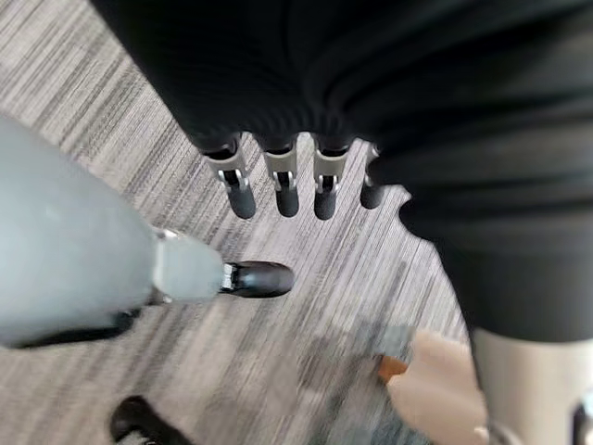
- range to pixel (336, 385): 50.3 cm
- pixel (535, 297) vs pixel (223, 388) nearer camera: pixel (535, 297)
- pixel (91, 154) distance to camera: 50.0 cm
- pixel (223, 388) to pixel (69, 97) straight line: 58.8 cm
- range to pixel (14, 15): 51.5 cm
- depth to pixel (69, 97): 50.9 cm
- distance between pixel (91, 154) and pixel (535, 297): 63.2 cm
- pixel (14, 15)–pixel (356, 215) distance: 76.0 cm
